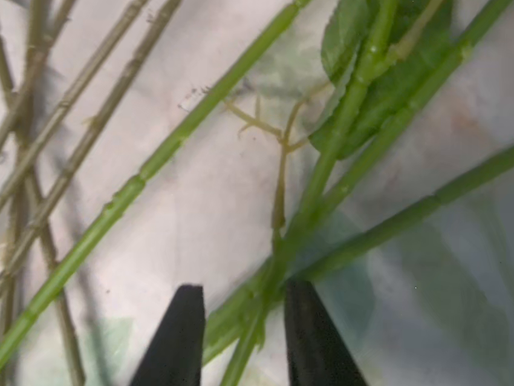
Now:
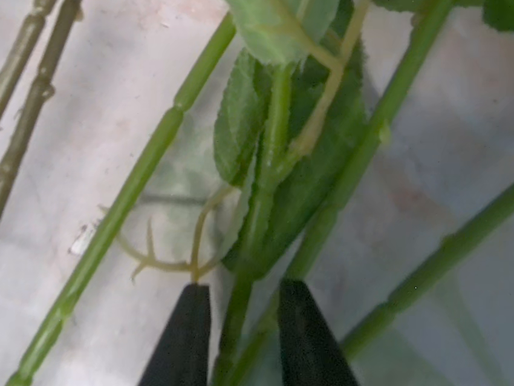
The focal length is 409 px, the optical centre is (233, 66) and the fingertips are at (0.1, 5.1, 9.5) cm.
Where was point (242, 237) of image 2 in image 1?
[335, 117]
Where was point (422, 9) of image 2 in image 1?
out of view
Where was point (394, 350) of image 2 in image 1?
[429, 240]
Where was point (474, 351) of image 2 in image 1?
[498, 257]
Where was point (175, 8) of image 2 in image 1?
out of view
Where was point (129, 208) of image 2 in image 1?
[238, 78]
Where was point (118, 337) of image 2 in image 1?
[205, 181]
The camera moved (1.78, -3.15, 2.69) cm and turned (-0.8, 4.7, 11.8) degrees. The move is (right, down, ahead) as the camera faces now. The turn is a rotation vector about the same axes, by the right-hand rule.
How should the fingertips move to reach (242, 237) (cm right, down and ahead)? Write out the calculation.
Same point in image 1: (335, 117)
Lens distortion: small
Corrected for the turn = (335, 117) rotated by (0.8, -4.7, -11.8) degrees = (308, 92)
Disparity in y = 92 - 237 = -145 px
Pixels from centre = 92 - 66 = 26 px
Depth = (focal length * move down - pixels from centre * move ahead) / disparity = (409 * (-3.15) - 26 * 2.69) / (-145) = (-1288.35 - 69.94) / (-145) = -1358.29 / (-145) = 9.4 cm
Right of the camera ≈ 0.2 cm
Down from the camera ≈ 3.6 cm
Offset = (right, down, depth) - fingertips = (0.2, 3.6, 9.4) - (0.1, 5.1, 9.5) = (0.1, -1.5, -0.1) cm
If I closed now, would that point be between the fingertips? maybe
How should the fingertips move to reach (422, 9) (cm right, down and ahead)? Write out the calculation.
Same point in image 1: out of view, so can't triangulate
Depth by eye ≈ 10.2 cm
Right of the camera = (x - centre x) * depth / focal length = (422 - 233) * 10.2 / 409 = 4.7 cm
Down from the camera = (y - centre y) * depth / focal length = (9 - 66) * 10.2 / 409 = -1.4 cm
Offset = (right, down, depth) - fingertips = (4.7, -1.4, 10.2) - (0.1, 5.1, 9.5) = (4.6, -6.5, 0.7) cm
If I closed now, would that point be between the fingertips? no
